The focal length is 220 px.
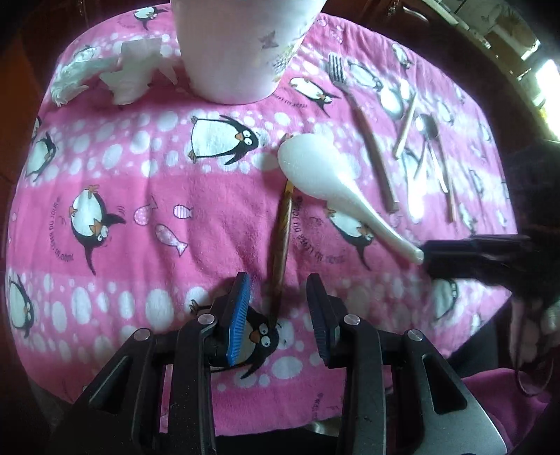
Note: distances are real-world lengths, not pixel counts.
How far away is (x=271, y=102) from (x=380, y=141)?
0.114 meters

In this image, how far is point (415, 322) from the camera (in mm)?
138

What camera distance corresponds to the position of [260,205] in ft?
0.450

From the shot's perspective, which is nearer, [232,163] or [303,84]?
[232,163]

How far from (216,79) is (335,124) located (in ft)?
0.364

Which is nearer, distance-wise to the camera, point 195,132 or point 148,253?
point 148,253

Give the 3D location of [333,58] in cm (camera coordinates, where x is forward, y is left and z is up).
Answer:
(20.9, -7.3, 22.1)

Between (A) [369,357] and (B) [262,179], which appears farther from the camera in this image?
(B) [262,179]

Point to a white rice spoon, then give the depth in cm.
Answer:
(329, 178), 13.8 cm

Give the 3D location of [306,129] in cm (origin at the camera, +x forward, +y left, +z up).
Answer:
(16.7, -2.4, 8.3)

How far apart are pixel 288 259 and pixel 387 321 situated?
0.292 feet

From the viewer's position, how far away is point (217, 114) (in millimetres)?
152

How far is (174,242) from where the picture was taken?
117 mm

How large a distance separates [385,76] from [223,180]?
0.295m

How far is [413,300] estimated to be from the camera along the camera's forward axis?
14.3 cm

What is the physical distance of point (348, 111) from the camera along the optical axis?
189 millimetres

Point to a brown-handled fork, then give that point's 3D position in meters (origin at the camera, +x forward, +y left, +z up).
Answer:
(281, 241), at (0.134, -0.003, -0.008)

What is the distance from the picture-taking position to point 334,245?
0.141 metres

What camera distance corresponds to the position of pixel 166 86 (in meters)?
0.147
